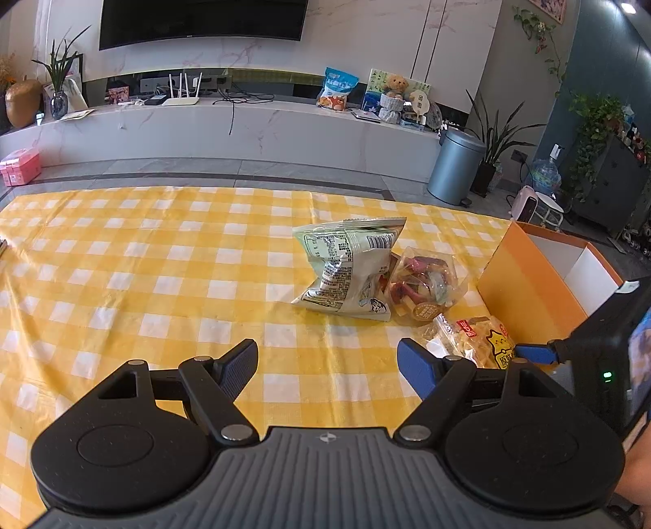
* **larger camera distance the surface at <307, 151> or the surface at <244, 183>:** the surface at <307, 151>
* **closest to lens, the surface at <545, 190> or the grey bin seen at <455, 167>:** the grey bin seen at <455, 167>
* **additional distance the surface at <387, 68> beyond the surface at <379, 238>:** 3.8 feet
